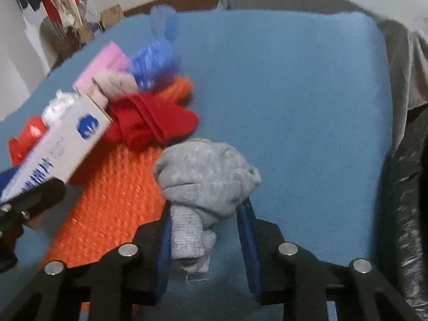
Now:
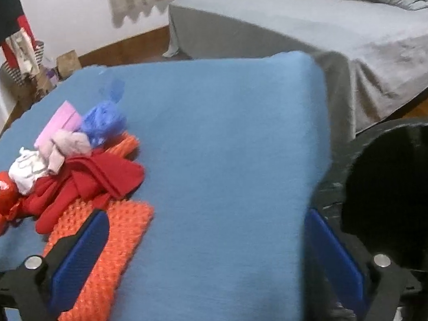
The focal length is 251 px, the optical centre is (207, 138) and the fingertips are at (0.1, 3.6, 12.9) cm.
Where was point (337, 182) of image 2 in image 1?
[415, 151]
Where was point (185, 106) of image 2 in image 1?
[244, 54]
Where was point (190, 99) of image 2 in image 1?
[250, 47]
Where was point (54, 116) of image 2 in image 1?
[97, 57]
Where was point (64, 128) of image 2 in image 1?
[108, 68]
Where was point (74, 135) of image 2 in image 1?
[119, 75]
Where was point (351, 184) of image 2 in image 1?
[426, 156]
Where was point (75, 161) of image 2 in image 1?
[120, 102]
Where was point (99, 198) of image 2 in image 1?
[144, 143]
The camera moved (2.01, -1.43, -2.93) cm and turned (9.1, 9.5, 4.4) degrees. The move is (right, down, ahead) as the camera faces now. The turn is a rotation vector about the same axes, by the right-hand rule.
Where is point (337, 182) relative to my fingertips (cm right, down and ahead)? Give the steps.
In image 1: (415, 151)
Lens distortion: too large to triangulate
Estimated depth ≈ 19.1 cm
Right of the camera ≈ 11.1 cm
Down from the camera ≈ 3.8 cm
From the fingertips = (right, down, depth) - fingertips = (11.1, 3.8, 19.1) - (0.1, 3.6, 12.9) = (11.0, 0.2, 6.2) cm
If I closed now, would that point be between the fingertips? no
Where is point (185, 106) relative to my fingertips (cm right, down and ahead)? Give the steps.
In image 1: (244, 54)
Lens distortion: too large to triangulate
Estimated depth ≈ 36.1 cm
Right of the camera = (x - centre x) × depth / focal length = (185 - 207) × 36.1 / 251 = -3.2 cm
Down from the camera = (y - centre y) × depth / focal length = (106 - 138) × 36.1 / 251 = -4.6 cm
From the fingertips = (right, down, depth) - fingertips = (-3.2, -4.6, 36.1) - (0.1, 3.6, 12.9) = (-3.3, -8.2, 23.2) cm
If I closed now, would that point be between the fingertips? no
